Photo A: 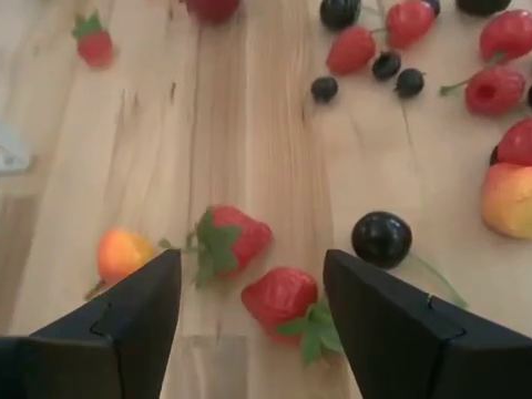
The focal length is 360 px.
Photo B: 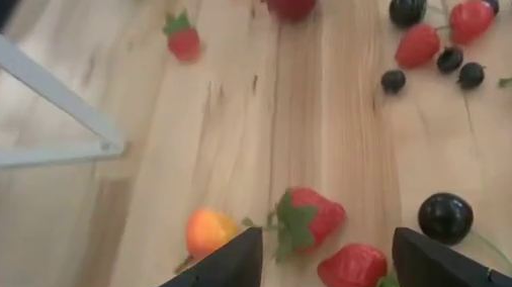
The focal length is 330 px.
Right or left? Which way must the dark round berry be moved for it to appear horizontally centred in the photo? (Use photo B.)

Left

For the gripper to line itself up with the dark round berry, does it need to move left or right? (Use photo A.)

Right

